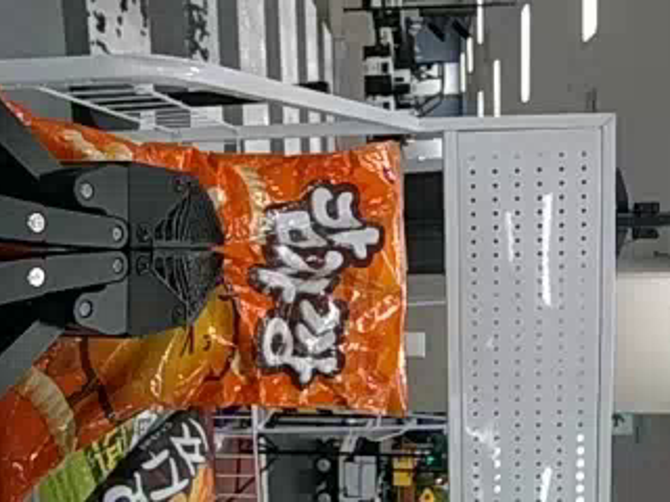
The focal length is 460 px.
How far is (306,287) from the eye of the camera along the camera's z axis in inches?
10.07

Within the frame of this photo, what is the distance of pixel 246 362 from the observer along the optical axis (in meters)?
0.252

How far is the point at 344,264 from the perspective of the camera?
25.8 centimetres

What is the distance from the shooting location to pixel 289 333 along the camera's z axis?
0.836 ft

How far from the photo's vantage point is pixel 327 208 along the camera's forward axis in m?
0.258

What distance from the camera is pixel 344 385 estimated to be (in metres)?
0.263

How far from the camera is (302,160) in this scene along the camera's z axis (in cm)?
26.2

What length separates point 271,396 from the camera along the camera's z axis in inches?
10.08

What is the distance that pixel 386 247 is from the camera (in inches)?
10.30
